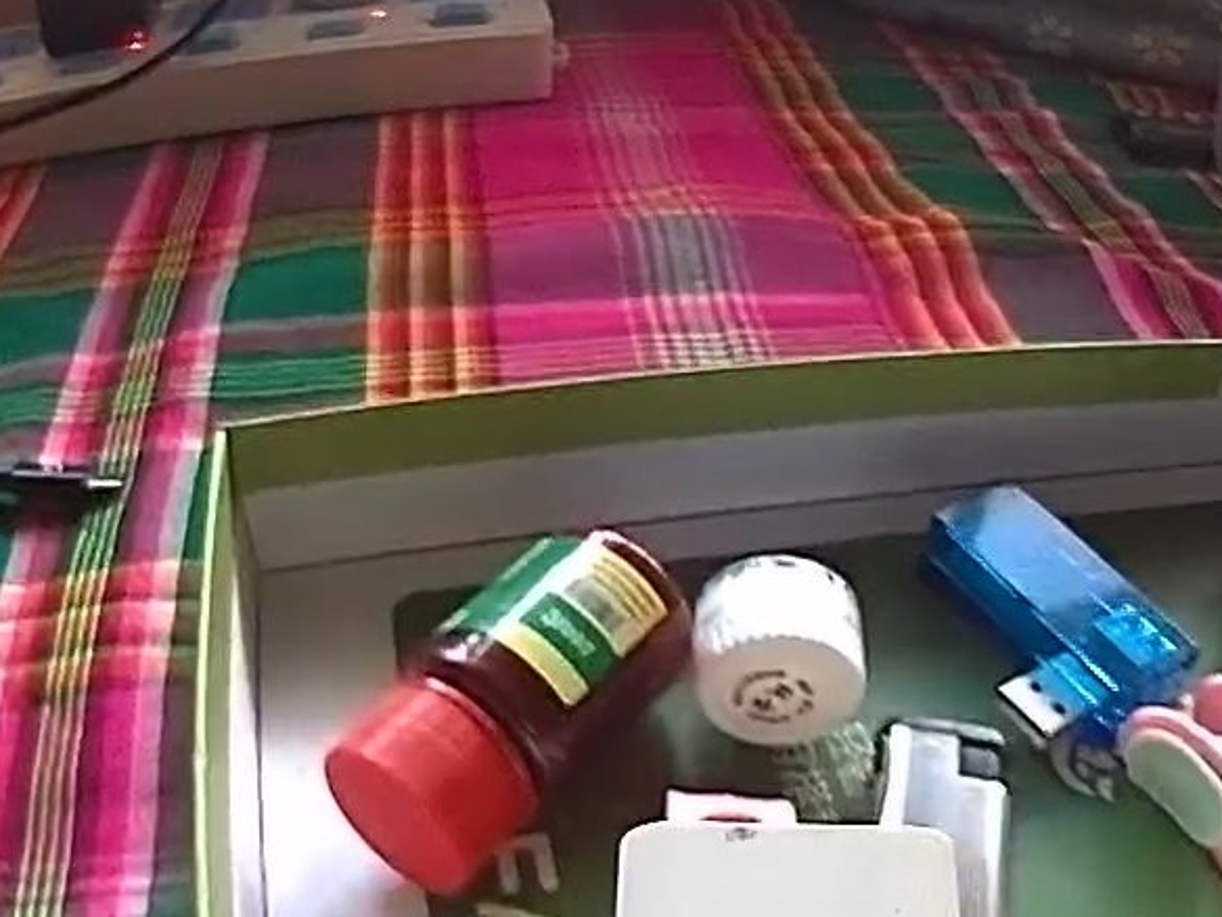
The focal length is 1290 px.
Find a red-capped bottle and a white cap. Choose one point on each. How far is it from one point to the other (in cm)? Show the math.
Red-capped bottle: pixel (563, 647), depth ≈ 18.5 cm
White cap: pixel (783, 675), depth ≈ 20.1 cm
Gap across the image ≈ 3.2 cm
Depth gap = 20.1 - 18.5 = 1.6 cm
Distance = sqrt(gap across the image^2 + depth gap^2) = sqrt(3.2^2 + 1.6^2) = 3.6 cm
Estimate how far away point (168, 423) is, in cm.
25.7
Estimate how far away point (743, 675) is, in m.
0.201
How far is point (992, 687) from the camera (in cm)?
22.8
